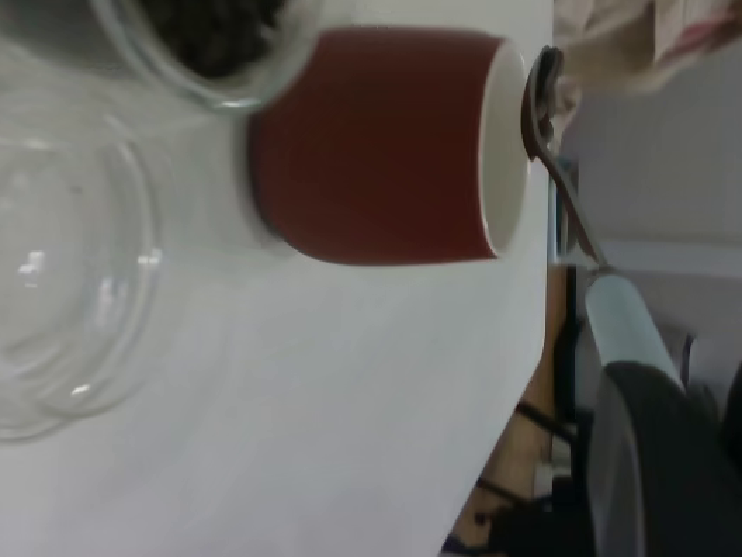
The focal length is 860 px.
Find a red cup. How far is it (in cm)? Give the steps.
Position in the image: (389, 156)
Opposite edges: (388, 28), (388, 265)
Apparent size = 265 − 28 = 237 px
Physical size ≈ 8.4 cm
Distance from the camera = focal length × physical size / apparent size = 860 × 8.4 / 237 = 30.5 cm
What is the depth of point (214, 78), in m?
0.154
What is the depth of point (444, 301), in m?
0.549
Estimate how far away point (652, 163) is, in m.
1.533
